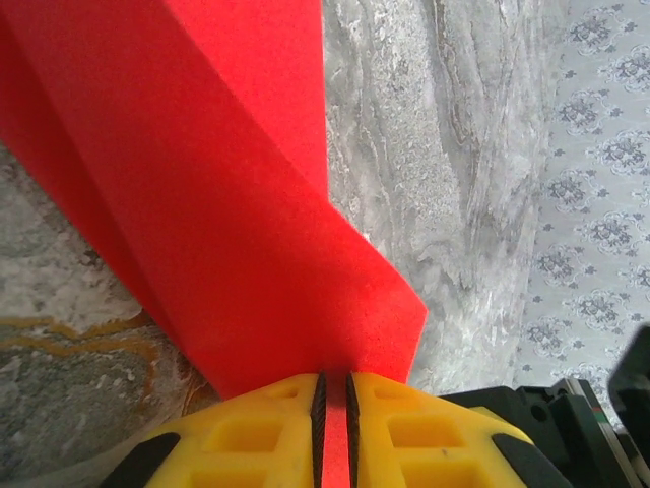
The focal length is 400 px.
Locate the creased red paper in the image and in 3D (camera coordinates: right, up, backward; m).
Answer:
(234, 203), at (-0.019, 0.008, -0.077)

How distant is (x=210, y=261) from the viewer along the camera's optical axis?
0.078 metres

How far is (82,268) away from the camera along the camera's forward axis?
0.063 m

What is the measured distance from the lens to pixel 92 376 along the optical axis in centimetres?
6.7

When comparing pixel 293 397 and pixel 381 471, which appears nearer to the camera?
pixel 381 471

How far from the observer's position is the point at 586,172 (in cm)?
59.0

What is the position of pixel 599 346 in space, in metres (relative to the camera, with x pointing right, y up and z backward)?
(0.397, -0.149, -0.580)

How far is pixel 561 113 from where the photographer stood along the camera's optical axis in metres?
0.602

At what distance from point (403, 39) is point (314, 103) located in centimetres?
6.5

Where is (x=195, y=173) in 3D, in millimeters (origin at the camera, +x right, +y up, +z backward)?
(-24, 13, -72)

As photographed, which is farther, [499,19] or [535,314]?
[535,314]

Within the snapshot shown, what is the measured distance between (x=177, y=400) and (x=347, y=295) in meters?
0.043

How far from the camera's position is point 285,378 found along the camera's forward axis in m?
0.092

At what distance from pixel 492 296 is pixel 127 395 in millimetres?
345

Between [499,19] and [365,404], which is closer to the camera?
[365,404]

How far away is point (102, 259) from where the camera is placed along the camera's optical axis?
6.6 cm

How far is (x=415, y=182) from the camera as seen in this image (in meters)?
0.175

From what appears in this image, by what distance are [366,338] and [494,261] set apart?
28.1cm
